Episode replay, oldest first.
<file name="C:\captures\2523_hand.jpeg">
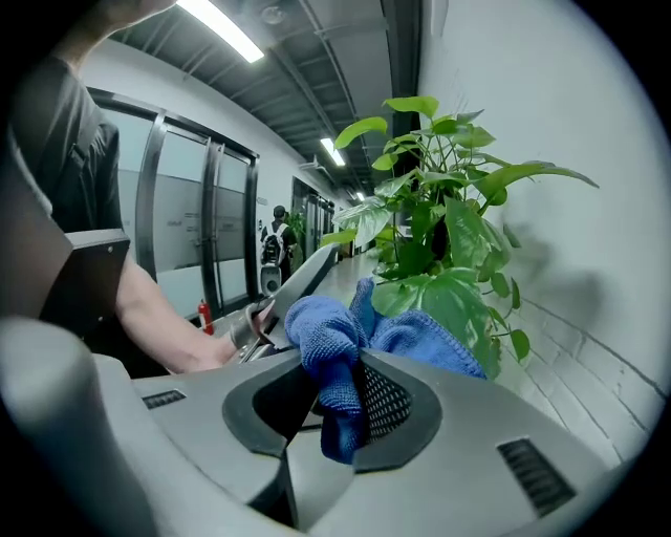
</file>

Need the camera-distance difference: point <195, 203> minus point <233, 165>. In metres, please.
Around -0.40 m, I think.
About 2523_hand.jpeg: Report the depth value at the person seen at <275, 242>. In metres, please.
Depth: 2.28 m.
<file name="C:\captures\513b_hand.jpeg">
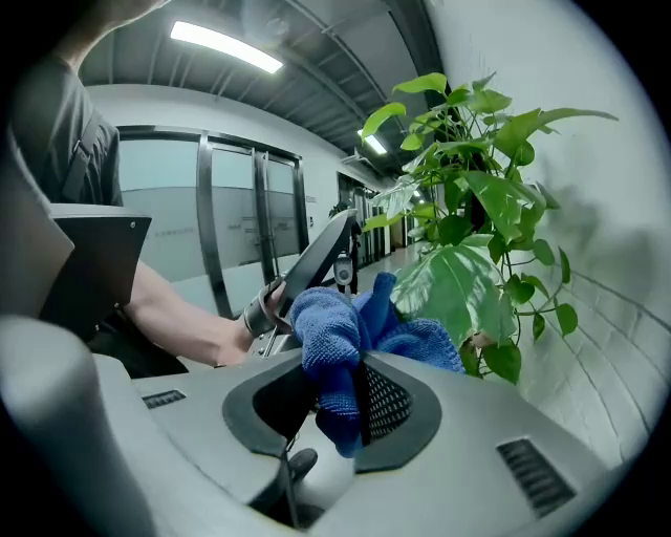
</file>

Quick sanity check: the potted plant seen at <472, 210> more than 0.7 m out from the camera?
No
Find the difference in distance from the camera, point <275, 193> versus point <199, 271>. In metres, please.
Close to 0.75 m.
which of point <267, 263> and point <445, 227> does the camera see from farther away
Point <267, 263> is farther.
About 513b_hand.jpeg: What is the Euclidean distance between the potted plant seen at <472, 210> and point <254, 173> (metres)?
Roughly 2.73 m in a straight line.
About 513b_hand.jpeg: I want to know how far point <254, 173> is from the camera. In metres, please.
The camera is 2.09 m from point <254, 173>.
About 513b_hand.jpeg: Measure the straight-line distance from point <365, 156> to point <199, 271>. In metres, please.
My estimate is 4.39 m.
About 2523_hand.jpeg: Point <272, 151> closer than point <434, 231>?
No
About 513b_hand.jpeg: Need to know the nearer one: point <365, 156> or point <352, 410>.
Should be point <352, 410>.
